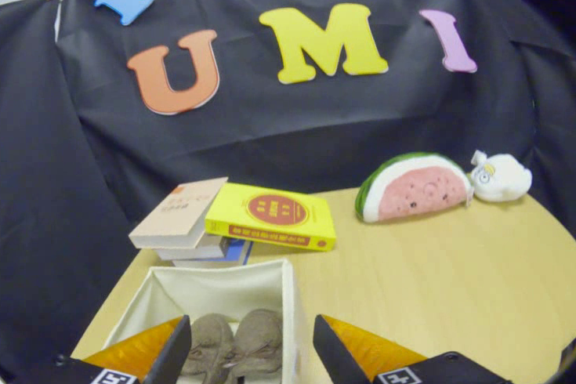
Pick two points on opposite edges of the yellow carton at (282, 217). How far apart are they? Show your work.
True size: about 25.7 cm
Edge pixels: (210, 206), (333, 225)
Size in pixels = sqrt((333 - 210)^2 + (225 - 206)^2) = 124 px
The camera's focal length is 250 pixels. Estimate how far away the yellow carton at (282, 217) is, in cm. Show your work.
Depth = focal length * true size / size in pixels = 250 * 25.7 / 124 = 51.8 cm
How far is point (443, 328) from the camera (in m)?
0.247
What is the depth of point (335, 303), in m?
0.361
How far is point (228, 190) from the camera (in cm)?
58.3
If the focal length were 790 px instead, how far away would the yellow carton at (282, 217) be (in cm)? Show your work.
Depth = focal length * true size / size in pixels = 790 * 25.7 / 124 = 163.7 cm
